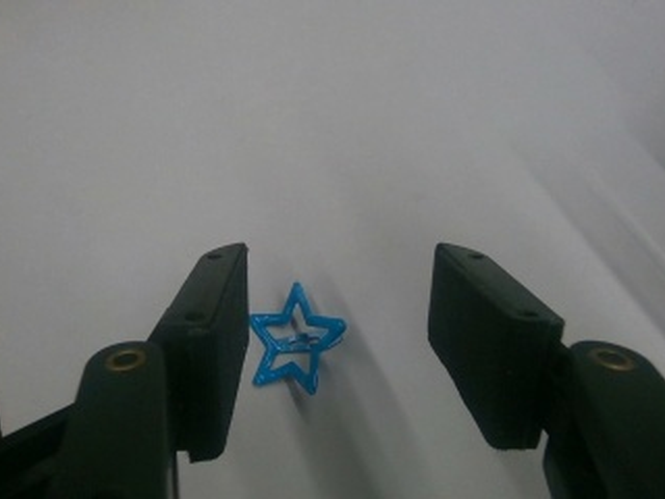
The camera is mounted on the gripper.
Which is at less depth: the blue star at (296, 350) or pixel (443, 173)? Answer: the blue star at (296, 350)
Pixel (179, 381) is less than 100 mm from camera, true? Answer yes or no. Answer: yes
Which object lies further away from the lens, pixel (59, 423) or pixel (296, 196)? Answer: pixel (296, 196)
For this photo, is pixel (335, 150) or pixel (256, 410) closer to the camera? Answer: pixel (256, 410)
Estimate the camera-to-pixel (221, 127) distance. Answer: 164 mm
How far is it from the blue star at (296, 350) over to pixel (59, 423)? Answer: 78 mm
